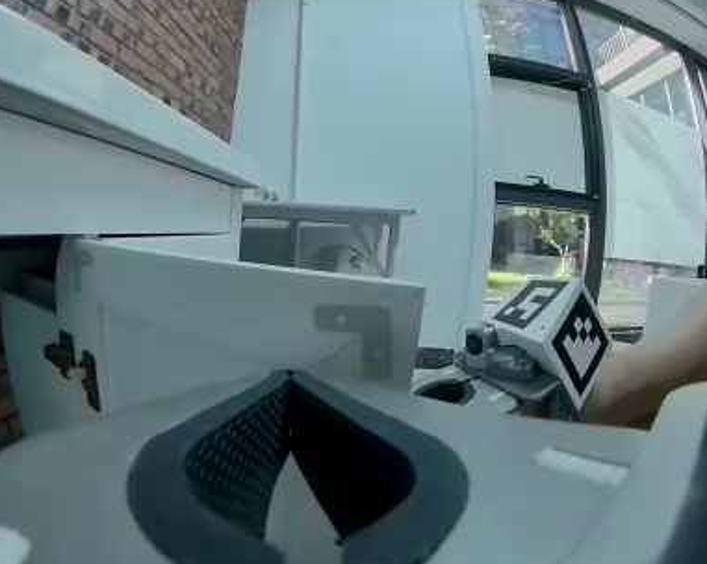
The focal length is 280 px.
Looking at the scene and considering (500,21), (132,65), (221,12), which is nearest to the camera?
(132,65)

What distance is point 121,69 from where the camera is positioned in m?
0.501

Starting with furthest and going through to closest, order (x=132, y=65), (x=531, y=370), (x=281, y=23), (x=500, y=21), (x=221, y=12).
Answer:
1. (x=500, y=21)
2. (x=281, y=23)
3. (x=221, y=12)
4. (x=132, y=65)
5. (x=531, y=370)

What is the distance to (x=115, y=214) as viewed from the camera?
207 mm

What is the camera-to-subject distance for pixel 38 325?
20.5cm

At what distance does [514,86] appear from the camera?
1.539 metres

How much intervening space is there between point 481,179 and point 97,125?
5.017ft

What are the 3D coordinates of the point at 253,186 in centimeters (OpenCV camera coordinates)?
(-19.1, -18.5, 49.3)

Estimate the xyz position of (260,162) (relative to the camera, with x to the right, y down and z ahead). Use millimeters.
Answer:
(-485, -643, 1347)

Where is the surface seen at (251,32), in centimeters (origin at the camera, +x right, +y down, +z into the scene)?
(-55.1, -150.5, 120.2)

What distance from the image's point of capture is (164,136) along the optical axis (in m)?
0.214

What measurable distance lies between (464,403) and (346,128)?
1414 millimetres

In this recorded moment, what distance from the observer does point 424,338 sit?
1.479m

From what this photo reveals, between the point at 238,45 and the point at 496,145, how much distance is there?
1708mm

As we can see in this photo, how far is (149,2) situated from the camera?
1.609 ft

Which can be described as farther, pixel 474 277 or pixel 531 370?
pixel 474 277

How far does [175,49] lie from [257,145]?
0.665 metres

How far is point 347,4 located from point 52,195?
187.3 centimetres

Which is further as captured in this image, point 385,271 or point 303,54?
point 303,54

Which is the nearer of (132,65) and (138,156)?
(138,156)

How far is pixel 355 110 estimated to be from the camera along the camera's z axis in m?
1.291

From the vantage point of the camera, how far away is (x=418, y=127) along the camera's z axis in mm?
1306

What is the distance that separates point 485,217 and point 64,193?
1544 millimetres
